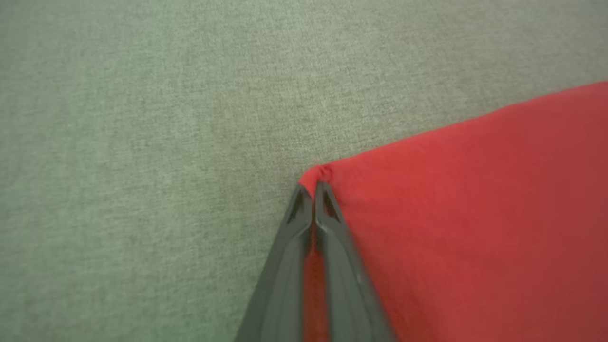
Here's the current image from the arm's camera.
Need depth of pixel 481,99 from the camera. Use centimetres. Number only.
10.9

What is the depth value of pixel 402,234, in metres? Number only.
0.087

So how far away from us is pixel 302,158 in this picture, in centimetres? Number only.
9.6

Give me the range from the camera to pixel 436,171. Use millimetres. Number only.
95

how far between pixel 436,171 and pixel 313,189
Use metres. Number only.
0.052

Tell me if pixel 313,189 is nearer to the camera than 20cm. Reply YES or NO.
YES.

